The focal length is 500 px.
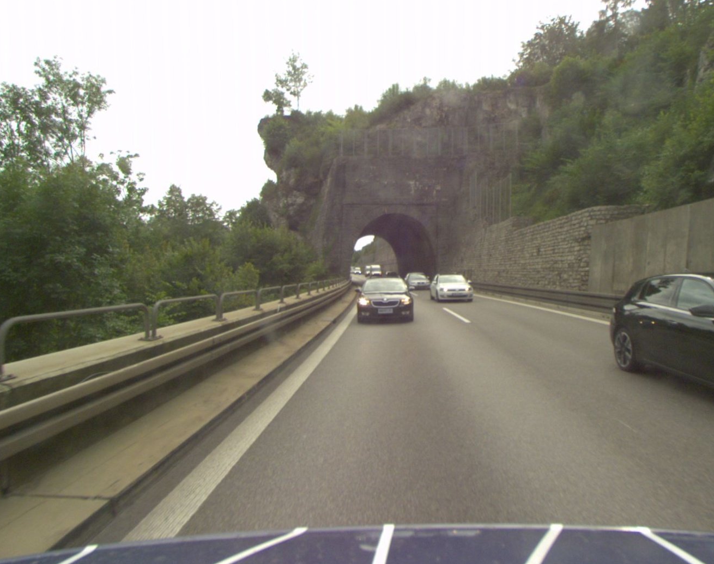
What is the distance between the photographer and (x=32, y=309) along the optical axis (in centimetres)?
1353

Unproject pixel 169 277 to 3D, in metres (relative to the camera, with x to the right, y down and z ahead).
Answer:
(-8.23, -0.23, 22.90)

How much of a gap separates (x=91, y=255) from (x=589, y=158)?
33.4 meters

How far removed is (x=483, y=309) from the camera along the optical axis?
2023 centimetres

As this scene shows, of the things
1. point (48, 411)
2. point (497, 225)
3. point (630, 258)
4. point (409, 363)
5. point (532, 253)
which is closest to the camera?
point (48, 411)

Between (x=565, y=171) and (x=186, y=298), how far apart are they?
33.2 metres

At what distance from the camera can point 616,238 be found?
15995mm

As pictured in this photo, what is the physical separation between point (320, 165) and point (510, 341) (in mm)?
49164

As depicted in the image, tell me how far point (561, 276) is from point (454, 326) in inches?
342

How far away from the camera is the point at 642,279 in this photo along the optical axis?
14.1 m

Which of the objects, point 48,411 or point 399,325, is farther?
point 399,325

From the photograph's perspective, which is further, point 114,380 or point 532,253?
point 532,253

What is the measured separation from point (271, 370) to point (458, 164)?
158ft

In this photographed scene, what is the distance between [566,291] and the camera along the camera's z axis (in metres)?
20.1

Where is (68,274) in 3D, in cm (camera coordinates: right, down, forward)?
(-778, -22, 1419)

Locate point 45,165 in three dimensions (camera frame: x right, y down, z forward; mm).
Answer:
(-29684, -11234, 50042)

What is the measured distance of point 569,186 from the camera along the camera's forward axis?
1272 inches

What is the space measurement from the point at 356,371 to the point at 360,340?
3.72 meters

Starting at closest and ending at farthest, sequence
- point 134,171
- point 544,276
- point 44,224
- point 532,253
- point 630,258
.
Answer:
point 44,224
point 630,258
point 544,276
point 532,253
point 134,171

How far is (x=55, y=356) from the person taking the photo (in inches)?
675

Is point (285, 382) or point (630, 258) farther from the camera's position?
point (630, 258)

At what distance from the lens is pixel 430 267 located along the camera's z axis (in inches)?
2251

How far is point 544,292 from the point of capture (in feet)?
70.3
